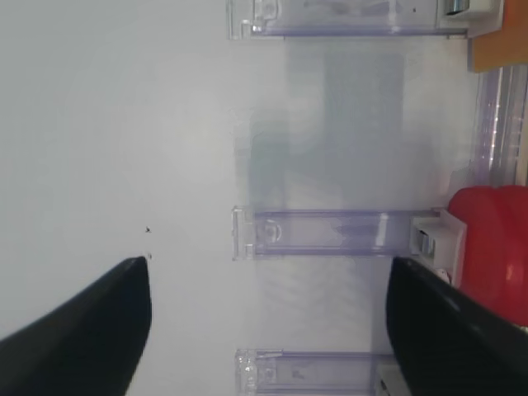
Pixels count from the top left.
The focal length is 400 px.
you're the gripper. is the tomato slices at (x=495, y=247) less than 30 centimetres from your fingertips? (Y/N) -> Y
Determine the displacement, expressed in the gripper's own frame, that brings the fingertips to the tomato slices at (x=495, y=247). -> right: 12.2 centimetres; down: 4.2 centimetres; forward: 8.3 centimetres
